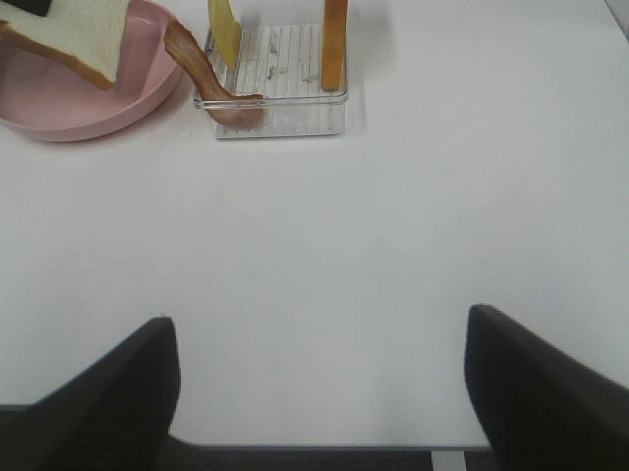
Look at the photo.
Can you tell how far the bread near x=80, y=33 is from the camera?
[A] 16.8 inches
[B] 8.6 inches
[A] 16.8 inches
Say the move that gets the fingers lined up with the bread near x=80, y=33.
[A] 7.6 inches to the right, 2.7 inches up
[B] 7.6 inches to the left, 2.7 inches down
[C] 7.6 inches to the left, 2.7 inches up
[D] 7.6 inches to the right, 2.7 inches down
[C] 7.6 inches to the left, 2.7 inches up
